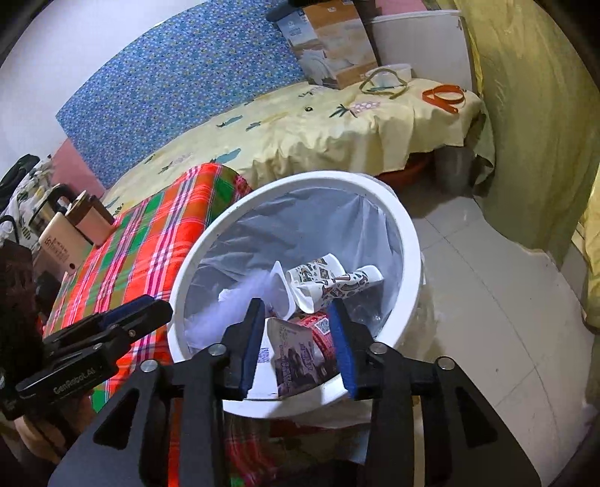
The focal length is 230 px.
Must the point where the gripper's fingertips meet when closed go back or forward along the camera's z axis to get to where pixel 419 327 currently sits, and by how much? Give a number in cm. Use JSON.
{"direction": "forward", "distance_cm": 3.0}

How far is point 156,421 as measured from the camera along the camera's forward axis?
4.6cm

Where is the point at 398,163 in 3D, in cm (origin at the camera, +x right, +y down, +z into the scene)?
(31.1, -25.5, 60.2)

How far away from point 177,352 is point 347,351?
0.513 ft

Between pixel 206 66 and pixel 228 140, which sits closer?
pixel 228 140

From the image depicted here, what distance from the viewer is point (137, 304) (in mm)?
164

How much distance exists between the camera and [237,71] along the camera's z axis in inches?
42.27

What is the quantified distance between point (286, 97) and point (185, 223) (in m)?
1.094

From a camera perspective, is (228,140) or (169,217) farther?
(228,140)

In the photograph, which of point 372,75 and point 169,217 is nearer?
point 169,217

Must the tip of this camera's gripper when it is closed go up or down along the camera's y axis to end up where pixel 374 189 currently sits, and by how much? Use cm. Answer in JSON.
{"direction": "up", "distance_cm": 8.8}

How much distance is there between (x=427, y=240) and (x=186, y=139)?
4.397ft

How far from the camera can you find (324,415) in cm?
15.1

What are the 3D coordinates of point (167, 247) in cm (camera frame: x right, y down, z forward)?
(-18.1, -0.1, 29.5)

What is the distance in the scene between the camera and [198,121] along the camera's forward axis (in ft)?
4.030

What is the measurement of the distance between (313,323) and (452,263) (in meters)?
0.689

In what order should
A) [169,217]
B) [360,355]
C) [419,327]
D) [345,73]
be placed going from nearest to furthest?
1. [360,355]
2. [419,327]
3. [169,217]
4. [345,73]

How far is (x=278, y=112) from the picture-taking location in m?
0.870

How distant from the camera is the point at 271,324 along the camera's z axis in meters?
0.133

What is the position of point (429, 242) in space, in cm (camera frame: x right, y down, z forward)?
(49.2, -2.1, 73.4)

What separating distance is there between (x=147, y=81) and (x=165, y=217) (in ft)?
4.322

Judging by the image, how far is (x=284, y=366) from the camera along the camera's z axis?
0.402 feet

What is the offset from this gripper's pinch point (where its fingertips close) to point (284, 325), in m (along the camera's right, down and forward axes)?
(-0.007, 0.014, 0.017)

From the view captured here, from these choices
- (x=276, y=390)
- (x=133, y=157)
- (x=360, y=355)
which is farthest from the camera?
(x=133, y=157)

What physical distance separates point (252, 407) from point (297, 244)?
0.703ft

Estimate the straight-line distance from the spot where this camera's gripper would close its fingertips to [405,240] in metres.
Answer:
0.086

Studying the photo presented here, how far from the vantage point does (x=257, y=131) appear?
75.7cm
